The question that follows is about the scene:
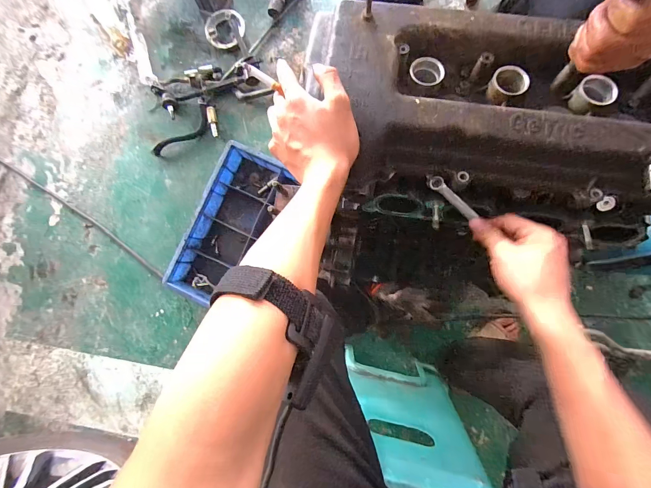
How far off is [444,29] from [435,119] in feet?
0.320

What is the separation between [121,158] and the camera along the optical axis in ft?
3.223

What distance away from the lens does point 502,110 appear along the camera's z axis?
0.312 meters

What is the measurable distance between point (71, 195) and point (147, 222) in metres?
0.257

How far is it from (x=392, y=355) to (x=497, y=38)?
0.771 meters

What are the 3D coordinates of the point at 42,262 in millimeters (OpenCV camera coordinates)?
(-854, 57, 958)

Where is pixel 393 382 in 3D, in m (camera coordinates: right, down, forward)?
(0.159, 0.326, 0.744)

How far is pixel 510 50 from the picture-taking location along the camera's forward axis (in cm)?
33.2

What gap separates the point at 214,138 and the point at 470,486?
99.4cm

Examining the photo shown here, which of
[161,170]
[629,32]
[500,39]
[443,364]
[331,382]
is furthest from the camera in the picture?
[161,170]

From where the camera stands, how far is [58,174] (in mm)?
979

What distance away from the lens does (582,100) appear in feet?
1.077

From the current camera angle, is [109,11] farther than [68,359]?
Yes

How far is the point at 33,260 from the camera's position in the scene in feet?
3.141

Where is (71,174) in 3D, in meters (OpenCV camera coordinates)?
(-0.785, -0.216, 0.982)

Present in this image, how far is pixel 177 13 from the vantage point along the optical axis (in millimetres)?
1013

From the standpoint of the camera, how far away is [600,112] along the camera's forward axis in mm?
332

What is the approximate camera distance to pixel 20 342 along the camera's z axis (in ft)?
3.003

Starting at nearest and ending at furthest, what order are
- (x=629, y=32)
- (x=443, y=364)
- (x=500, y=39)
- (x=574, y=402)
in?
(x=629, y=32), (x=574, y=402), (x=500, y=39), (x=443, y=364)

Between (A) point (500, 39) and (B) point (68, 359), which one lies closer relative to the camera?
(A) point (500, 39)

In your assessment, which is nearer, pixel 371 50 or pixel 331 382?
pixel 371 50

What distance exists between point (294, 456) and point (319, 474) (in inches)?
1.48

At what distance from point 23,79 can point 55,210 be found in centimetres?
46.7
